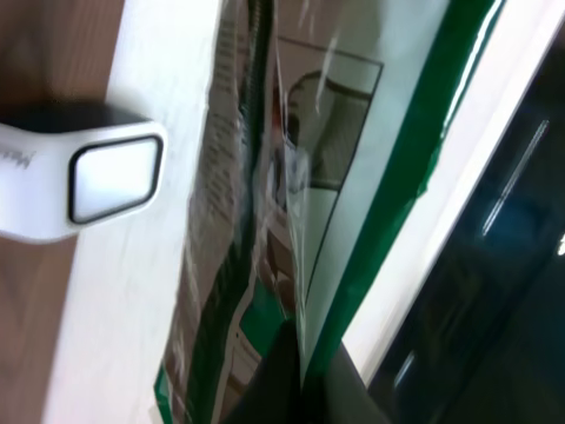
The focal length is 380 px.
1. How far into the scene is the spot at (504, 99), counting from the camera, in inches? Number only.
12.8
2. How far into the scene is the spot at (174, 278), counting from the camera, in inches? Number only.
17.0
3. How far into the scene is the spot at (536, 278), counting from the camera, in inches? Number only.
89.5
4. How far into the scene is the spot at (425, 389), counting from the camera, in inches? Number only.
104.4
